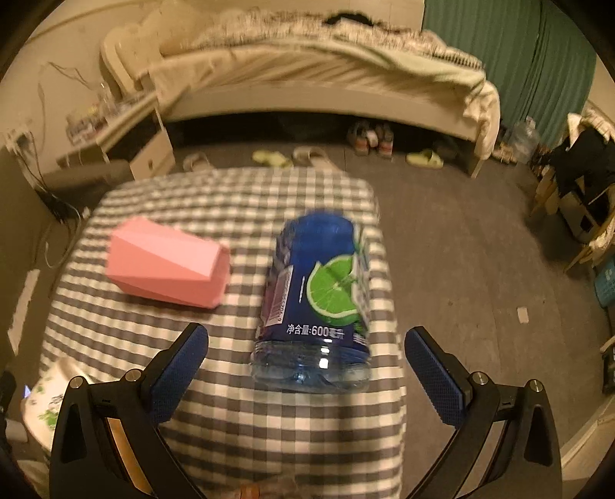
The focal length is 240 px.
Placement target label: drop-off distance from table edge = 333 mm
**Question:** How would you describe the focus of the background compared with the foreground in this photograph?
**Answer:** The background is slightly softer.

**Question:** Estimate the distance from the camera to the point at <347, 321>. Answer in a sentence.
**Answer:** The distance between the lens and the point at <347, 321> is 4.8 in.

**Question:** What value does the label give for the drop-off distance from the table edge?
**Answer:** 333 mm

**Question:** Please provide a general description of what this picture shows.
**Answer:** The picture shows a gripper over a checked cloth that holds a pink faceted object and a blue-labelled plastic container, with a bed and a green curtain in the background.

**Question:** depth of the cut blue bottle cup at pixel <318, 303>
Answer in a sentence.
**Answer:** The cut blue bottle cup at pixel <318, 303> appears at a camera distance of 4.9 in.

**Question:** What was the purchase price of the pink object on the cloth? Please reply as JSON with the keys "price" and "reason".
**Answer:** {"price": null, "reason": "The purchase price cannot be determined from the photograph."}

